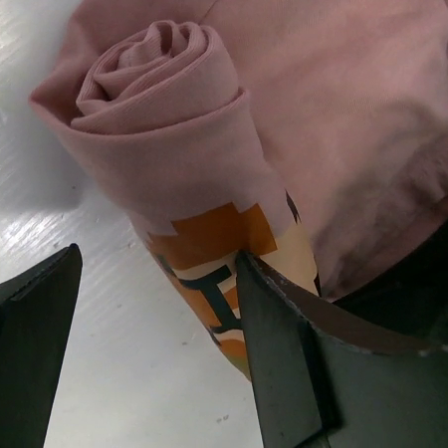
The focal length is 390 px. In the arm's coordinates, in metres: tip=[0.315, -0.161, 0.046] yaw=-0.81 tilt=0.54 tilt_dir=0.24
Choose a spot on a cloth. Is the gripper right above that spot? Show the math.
Cloth: at (208, 94)
Spot straight below the gripper: (157, 257)
Gap right in the image ~ 0.014 m
Gap up in the image ~ 0.061 m
Image right, in the arm's axes = (cos(yaw), sin(yaw)) = (cos(-0.81), sin(-0.81)) = (0.689, -0.724)
Image up, in the arm's axes = (-sin(yaw), cos(yaw)) = (0.724, 0.689)
Move = gap right * image right + gap up * image up = 0.014 * (0.689, -0.724) + 0.061 * (0.724, 0.689) = (0.054, 0.032) m
Goal = tip + move = (0.315, -0.161) + (0.054, 0.032) = (0.369, -0.129) m
Distance to move = sqrt(0.054**2 + 0.032**2) = 0.063 m
Lined up (within 0.02 m)? 0.063 >= 0.02, so no
